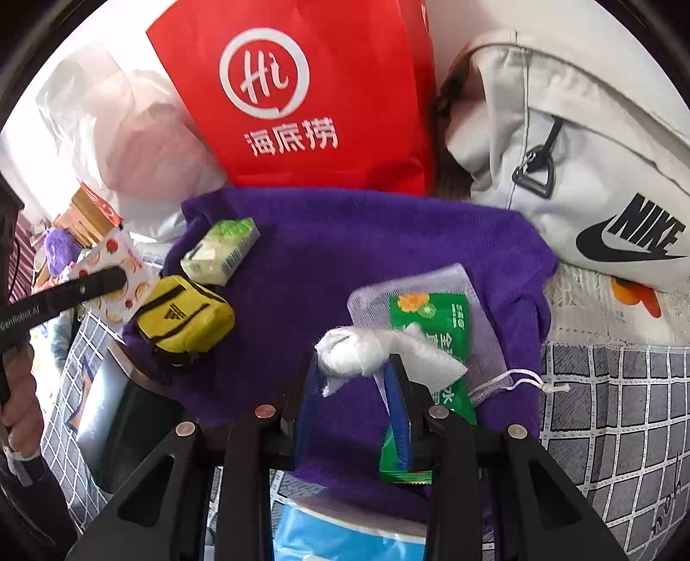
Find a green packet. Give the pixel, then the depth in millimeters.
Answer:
(431,328), 162 millimeters

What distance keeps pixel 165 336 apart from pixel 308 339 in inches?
4.37

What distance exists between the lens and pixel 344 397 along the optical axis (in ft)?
0.52

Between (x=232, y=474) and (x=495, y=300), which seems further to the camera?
(x=495, y=300)

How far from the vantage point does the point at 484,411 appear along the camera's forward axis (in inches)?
4.84

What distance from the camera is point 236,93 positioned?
0.16 meters

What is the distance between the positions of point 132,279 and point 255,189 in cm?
15.9

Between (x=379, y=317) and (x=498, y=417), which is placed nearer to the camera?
(x=498, y=417)

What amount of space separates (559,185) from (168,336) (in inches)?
11.95

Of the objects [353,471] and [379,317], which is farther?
[379,317]

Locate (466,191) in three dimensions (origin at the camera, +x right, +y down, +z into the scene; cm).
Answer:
(11.7, -10.3, 23.5)

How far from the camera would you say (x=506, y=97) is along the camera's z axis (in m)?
0.12

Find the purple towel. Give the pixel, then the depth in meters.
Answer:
(345, 241), 0.228 meters

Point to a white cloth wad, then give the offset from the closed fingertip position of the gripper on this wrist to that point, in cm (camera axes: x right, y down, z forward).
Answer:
(352, 352), offset (0.0, -1.2, -1.8)

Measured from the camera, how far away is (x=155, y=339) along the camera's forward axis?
0.16 metres

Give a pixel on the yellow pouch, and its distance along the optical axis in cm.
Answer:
[186, 319], 18.2 cm

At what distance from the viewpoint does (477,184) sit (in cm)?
20.7

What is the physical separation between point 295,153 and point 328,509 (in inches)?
9.93

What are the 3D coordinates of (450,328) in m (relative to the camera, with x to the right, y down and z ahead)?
(0.063, 0.022, 0.158)

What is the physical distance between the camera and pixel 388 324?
176 millimetres

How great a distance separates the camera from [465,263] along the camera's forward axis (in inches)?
7.29

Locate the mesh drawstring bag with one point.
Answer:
(487, 358)
